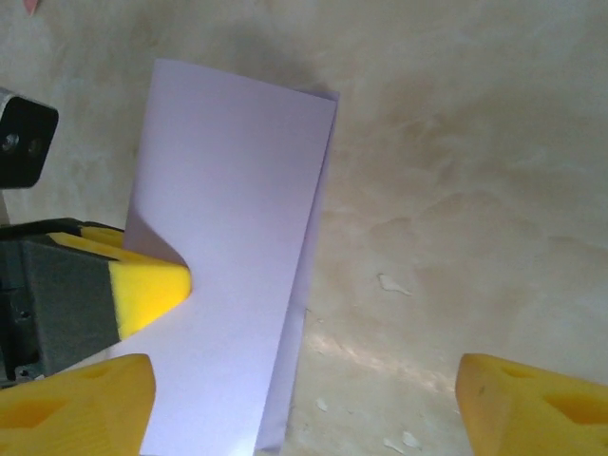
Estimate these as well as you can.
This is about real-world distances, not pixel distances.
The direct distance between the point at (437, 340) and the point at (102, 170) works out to 28.2 cm.
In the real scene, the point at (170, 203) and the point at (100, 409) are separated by 12.3 cm, point to point.
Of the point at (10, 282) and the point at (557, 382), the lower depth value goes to the point at (557, 382).
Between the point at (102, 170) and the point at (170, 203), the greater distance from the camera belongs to the point at (102, 170).
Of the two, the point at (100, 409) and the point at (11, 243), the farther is the point at (11, 243).
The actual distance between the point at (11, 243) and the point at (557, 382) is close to 18.6 cm.
